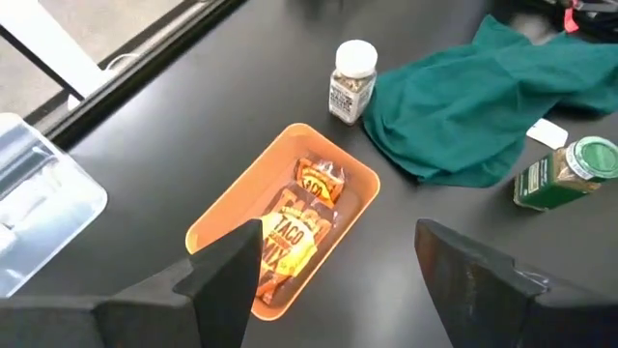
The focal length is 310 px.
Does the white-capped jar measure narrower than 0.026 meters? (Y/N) N.
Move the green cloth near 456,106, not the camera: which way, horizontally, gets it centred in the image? Left.
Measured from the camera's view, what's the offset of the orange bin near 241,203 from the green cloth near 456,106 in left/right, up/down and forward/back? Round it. Left 0.26 meters / down 0.12 meters / back 0.03 meters.
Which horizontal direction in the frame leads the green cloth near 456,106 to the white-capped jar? Left.
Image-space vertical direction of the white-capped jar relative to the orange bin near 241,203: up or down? Up.
